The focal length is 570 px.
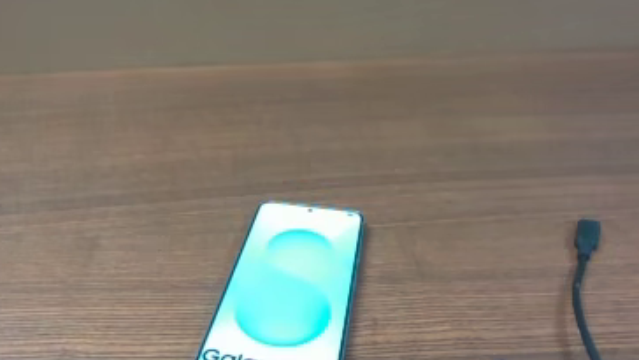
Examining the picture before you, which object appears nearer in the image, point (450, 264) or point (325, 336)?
point (325, 336)

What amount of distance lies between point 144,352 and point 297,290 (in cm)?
9.0

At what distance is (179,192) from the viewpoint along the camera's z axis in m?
0.401

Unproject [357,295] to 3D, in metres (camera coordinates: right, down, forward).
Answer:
(0.020, 0.065, 0.325)

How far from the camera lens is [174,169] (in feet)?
1.405

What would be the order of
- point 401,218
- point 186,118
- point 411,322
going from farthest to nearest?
point 186,118, point 401,218, point 411,322

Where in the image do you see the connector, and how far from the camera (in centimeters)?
(587,237), 37.6 centimeters

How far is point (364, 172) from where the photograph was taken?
0.433 m

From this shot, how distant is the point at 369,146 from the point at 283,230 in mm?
134

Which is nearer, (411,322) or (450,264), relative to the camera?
(411,322)

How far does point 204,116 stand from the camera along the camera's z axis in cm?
50.1

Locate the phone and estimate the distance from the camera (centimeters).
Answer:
(280, 302), 31.1 centimeters

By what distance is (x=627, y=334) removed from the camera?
31.3 cm

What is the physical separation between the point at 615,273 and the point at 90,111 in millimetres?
426

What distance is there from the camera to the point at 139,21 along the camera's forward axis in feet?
1.898

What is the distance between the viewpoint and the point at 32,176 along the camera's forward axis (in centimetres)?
41.1

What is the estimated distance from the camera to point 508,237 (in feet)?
1.231

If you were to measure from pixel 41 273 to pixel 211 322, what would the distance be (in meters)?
0.116

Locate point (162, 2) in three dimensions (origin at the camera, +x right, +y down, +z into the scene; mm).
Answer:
(-162, -183, 570)
